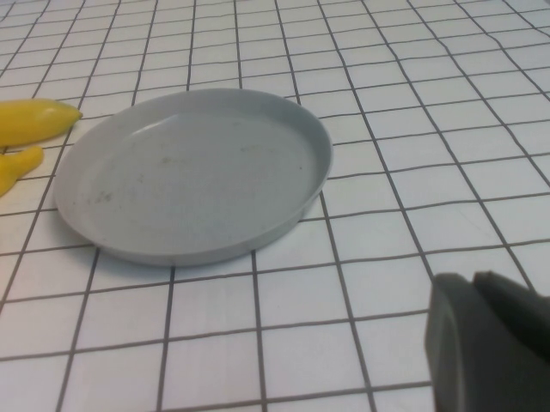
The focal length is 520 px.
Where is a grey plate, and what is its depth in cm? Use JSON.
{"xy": [194, 172], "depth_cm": 37.1}
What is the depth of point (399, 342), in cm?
25.8
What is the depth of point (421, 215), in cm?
32.7
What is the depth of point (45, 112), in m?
0.41
